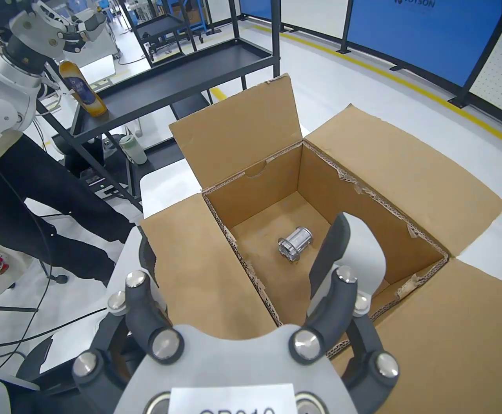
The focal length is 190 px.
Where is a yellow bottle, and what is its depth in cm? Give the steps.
Location: (82, 95)
Endpoints: (72, 95), (88, 84)
Span in the image = √((88 − 72)² + (95 − 84)²) = 19 px
Real span ≈ 6.3 cm
Distance from the camera = focal length × real span ÷ span in the image = 190 × 6.3 ÷ 19 = 63.0 cm
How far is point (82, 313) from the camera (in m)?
1.048
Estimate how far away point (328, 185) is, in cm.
38.1
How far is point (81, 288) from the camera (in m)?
1.130
